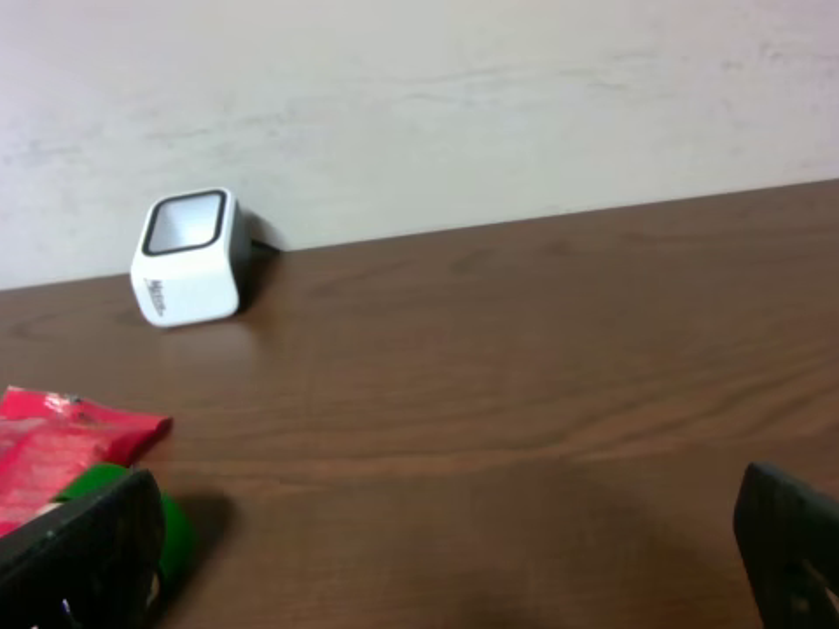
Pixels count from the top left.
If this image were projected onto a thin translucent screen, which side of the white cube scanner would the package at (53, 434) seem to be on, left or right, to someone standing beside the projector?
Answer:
left
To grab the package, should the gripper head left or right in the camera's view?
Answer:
left
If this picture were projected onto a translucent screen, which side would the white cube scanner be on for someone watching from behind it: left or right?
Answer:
right
